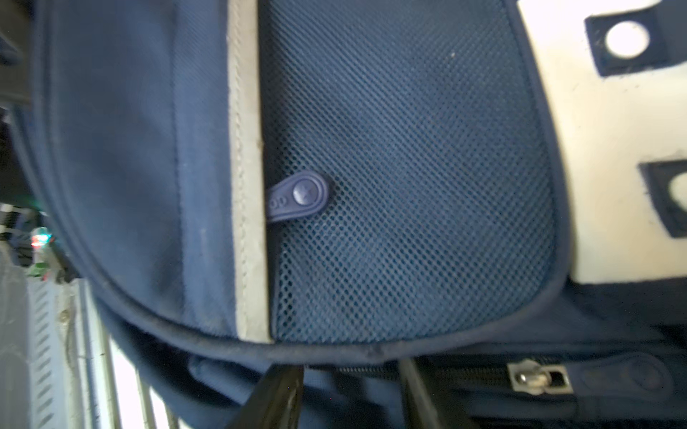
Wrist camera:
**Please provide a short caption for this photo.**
Close-up of a navy zippered bag with mesh

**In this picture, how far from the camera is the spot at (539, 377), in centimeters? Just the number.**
8.7

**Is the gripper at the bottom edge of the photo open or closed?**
It appears to be open.

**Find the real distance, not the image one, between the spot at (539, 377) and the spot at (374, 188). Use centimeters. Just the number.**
8.9

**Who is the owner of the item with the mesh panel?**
The photo does not reveal this.

